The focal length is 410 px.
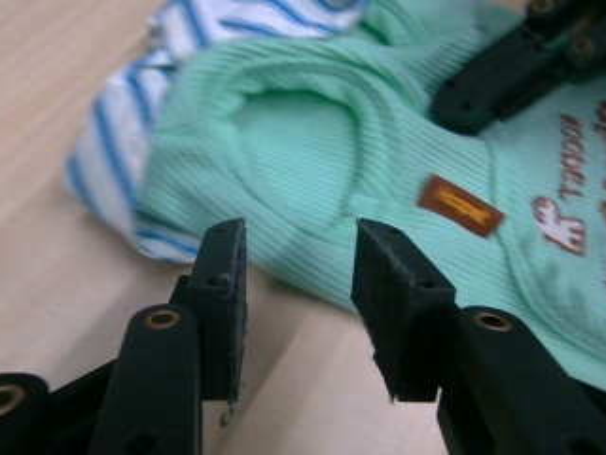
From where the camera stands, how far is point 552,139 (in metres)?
0.19

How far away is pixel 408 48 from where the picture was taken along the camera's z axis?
16.6cm

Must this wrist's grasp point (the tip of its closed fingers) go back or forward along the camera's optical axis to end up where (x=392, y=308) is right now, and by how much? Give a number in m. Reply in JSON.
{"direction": "back", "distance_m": 0.033}

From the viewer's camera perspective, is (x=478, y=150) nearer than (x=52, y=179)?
No

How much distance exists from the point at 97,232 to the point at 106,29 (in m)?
0.09

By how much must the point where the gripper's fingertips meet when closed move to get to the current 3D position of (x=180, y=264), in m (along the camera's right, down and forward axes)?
(-0.039, 0.005, 0.019)

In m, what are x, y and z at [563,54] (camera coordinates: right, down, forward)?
(0.085, -0.057, 0.143)

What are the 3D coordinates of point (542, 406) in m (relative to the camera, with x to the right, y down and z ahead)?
(0.030, 0.022, 0.054)

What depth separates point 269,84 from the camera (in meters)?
0.14

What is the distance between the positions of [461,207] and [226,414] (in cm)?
10.7

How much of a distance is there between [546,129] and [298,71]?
4.64 inches

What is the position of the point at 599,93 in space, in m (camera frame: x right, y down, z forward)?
(0.135, -0.061, 0.200)

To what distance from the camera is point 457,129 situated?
0.16 meters

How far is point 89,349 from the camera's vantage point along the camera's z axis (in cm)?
11.7

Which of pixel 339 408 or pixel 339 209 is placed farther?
pixel 339 209

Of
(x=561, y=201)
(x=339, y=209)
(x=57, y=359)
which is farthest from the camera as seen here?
(x=561, y=201)

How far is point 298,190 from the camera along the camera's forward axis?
0.15 metres

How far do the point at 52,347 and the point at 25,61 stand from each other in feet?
0.36

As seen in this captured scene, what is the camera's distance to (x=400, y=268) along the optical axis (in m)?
0.08

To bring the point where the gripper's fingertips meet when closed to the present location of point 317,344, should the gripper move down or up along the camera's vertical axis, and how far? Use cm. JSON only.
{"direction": "down", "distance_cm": 3.0}

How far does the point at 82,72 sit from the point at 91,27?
2.4 cm

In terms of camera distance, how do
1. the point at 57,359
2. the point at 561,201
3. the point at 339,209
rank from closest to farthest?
the point at 57,359 < the point at 339,209 < the point at 561,201

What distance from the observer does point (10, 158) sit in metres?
0.13

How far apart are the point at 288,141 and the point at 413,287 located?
0.10m

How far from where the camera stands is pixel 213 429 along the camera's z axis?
11.8 cm

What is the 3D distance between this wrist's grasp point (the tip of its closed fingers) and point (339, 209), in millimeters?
44

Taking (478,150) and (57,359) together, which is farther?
(478,150)
